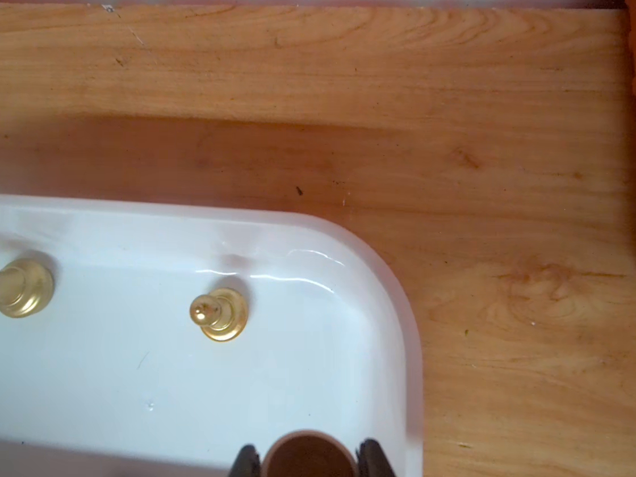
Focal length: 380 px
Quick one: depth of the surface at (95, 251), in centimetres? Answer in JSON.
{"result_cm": 20.8}
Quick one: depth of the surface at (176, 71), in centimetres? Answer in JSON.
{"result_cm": 23.9}
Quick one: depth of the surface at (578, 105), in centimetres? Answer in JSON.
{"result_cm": 21.8}
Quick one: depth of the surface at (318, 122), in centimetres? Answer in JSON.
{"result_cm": 22.6}
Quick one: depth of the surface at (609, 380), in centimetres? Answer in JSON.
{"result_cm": 18.8}
